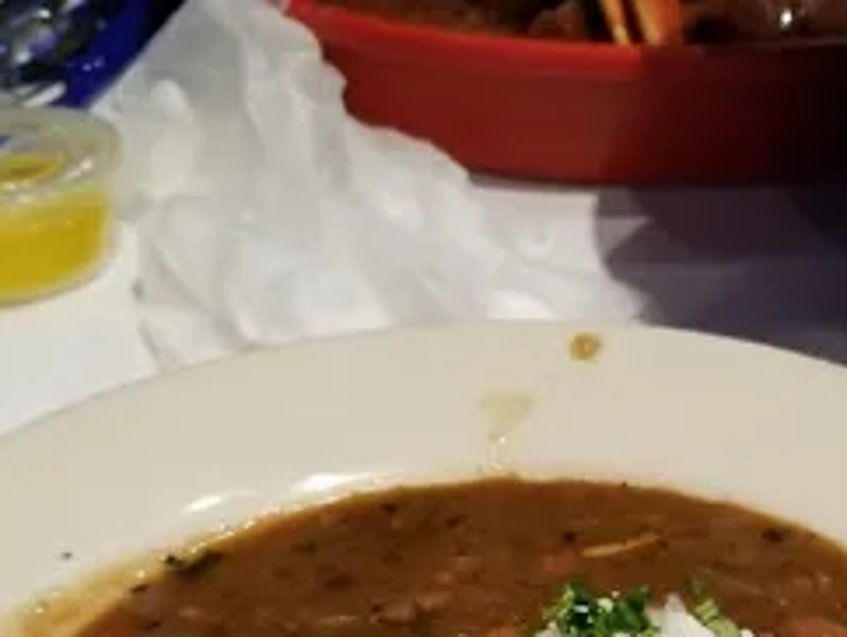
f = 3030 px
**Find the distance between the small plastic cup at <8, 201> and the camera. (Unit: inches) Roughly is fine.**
31

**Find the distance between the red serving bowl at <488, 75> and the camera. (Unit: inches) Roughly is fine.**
32

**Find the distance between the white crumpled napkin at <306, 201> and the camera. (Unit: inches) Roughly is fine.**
32

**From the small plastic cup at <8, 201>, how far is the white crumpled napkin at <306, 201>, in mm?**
78

